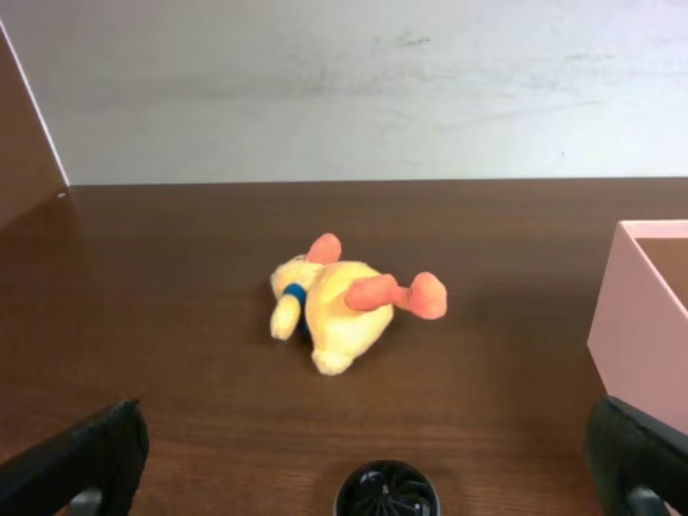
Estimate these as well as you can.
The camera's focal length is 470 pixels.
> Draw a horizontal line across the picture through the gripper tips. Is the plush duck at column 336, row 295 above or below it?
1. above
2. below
1
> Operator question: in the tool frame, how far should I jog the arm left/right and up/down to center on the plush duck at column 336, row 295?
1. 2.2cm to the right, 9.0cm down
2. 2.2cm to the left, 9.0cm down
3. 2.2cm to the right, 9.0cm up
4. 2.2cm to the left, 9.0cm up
2
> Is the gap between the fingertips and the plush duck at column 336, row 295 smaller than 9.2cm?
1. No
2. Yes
1
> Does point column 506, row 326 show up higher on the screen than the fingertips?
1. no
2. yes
2
